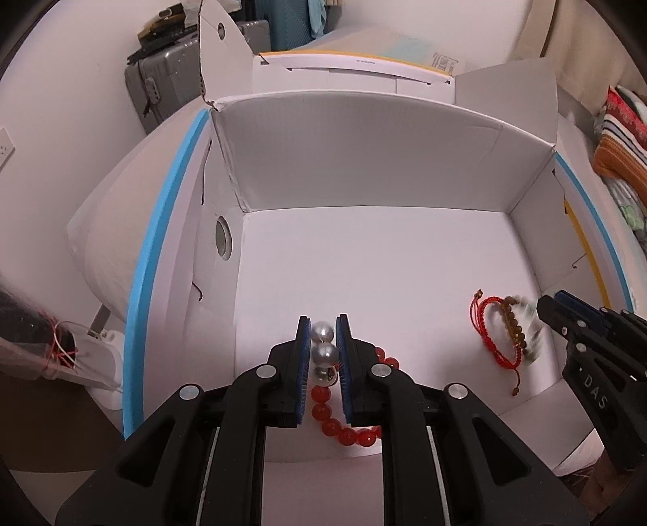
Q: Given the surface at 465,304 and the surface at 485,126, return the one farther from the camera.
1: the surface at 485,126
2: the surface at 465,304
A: 2
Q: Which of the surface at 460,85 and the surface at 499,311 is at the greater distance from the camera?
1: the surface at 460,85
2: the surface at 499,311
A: 1
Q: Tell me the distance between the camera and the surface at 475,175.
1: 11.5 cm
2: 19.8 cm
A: 2
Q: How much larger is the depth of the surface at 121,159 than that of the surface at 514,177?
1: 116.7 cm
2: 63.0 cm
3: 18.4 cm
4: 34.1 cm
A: 4
